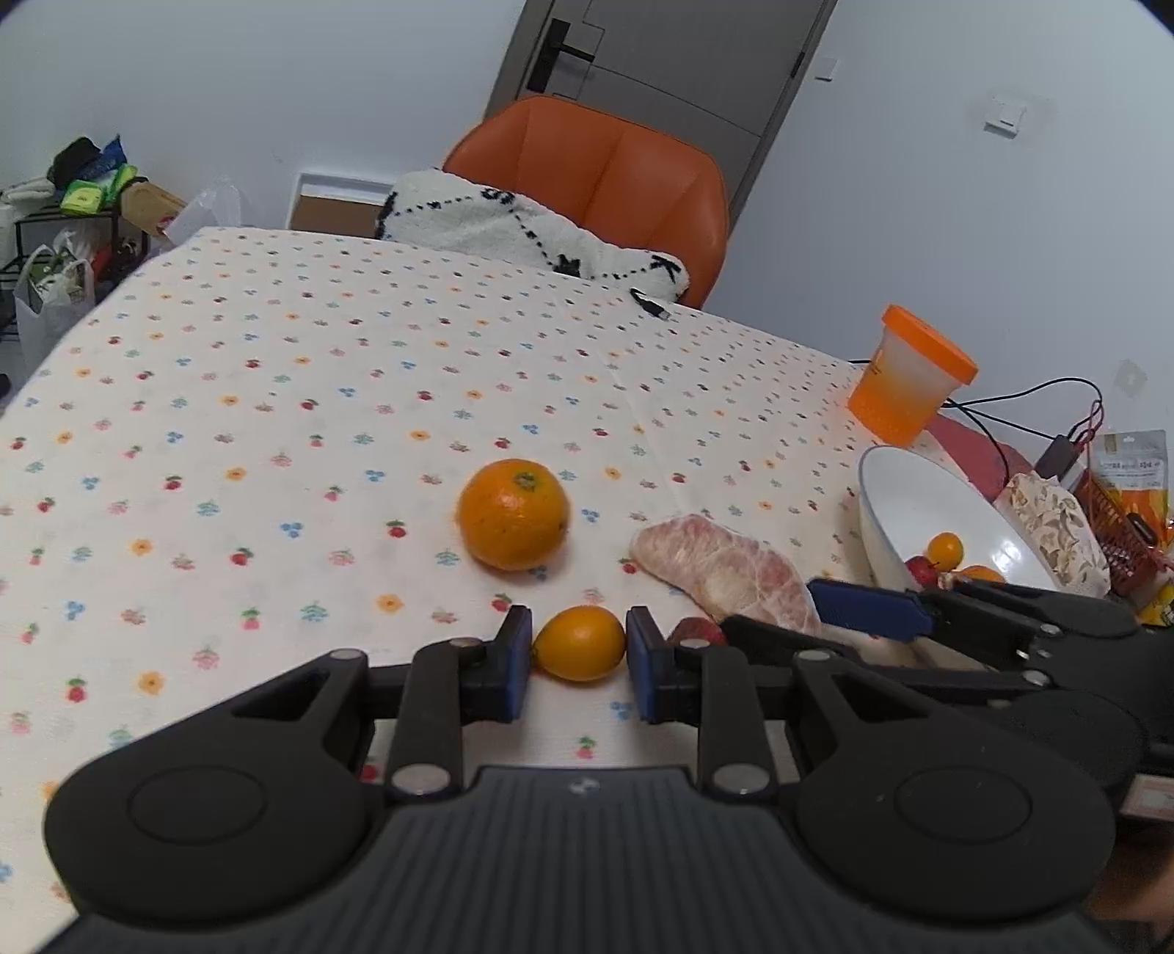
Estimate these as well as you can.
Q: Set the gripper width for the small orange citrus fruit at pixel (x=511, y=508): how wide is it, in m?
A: Something like 0.036m.
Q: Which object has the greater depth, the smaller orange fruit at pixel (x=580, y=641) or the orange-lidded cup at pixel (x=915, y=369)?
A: The orange-lidded cup is further away.
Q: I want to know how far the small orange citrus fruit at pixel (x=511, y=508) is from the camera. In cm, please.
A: It's 17.2cm away.
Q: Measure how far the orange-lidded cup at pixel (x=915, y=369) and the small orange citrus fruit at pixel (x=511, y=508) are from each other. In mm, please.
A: About 390mm apart.
